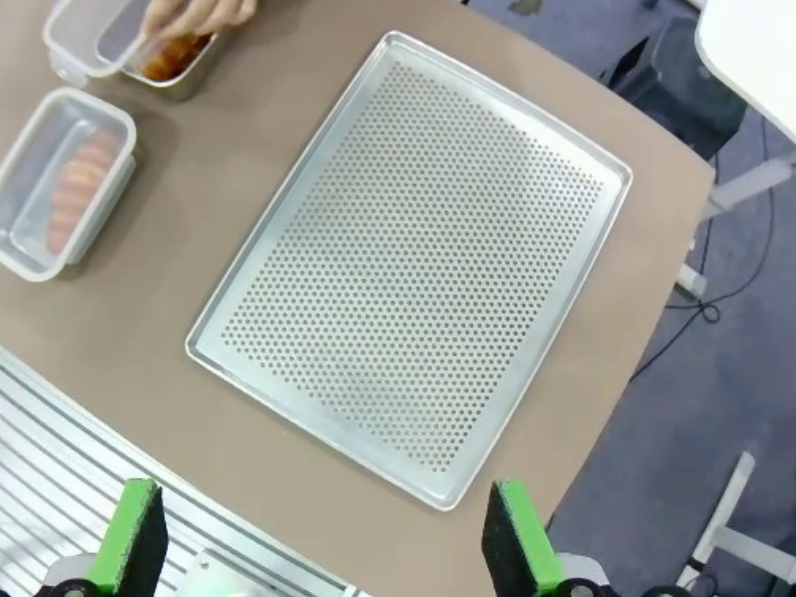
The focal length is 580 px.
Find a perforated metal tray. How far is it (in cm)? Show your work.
Location: (391, 304)
Edge pixels: (284, 183), (547, 347)
Apparent span = √((547 - 284)² + (347 - 183)²) = 310 px
Real span ≈ 30.8 cm
Distance = focal length · real span / apparent span = 580 · 30.8 / 310 = 57.6 cm
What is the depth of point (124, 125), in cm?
52.5
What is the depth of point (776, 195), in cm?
138.5
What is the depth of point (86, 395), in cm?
56.4
